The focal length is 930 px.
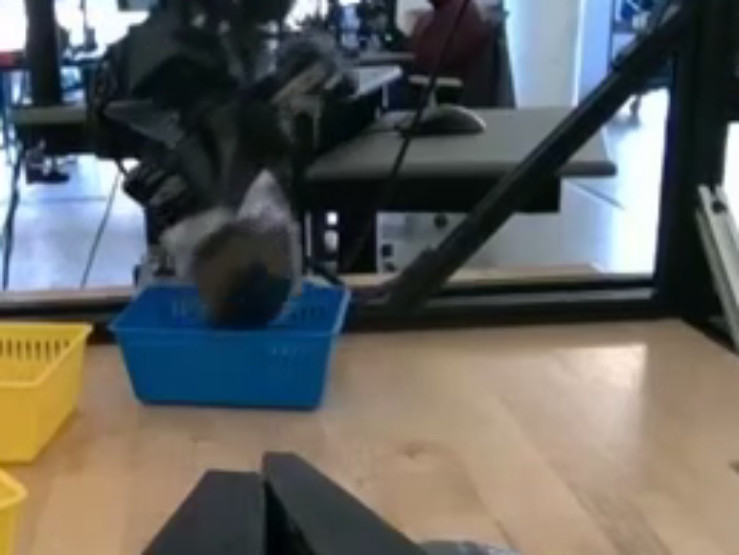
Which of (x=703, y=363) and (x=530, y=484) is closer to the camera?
(x=530, y=484)

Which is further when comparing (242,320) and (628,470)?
(242,320)

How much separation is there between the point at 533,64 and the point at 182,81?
160.11 inches

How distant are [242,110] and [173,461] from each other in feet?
0.742

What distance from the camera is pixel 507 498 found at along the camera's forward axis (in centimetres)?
52.0

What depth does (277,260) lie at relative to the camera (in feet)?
1.974

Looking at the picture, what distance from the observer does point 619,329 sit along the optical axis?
78.8 cm

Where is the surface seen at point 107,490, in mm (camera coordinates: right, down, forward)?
(-148, 121, 510)

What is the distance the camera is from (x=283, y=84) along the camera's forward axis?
0.605 meters

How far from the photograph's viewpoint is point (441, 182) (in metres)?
1.156

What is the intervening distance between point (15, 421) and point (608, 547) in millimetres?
328

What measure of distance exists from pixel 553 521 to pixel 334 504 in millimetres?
431

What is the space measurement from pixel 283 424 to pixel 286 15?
279 millimetres

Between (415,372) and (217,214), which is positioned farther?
(415,372)

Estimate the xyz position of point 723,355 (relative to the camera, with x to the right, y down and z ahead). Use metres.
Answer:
(0.247, 0.058, 0.738)

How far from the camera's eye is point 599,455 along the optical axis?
570 millimetres

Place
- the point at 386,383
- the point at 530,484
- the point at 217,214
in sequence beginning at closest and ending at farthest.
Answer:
the point at 530,484 < the point at 217,214 < the point at 386,383

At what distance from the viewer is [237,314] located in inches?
23.89

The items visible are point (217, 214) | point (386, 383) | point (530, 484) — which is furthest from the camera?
point (386, 383)

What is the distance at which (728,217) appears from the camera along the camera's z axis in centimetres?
78.0

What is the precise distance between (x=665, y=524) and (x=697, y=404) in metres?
0.168

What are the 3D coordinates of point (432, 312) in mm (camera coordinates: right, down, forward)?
(48, 29, 793)

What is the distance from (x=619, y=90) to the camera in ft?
2.568
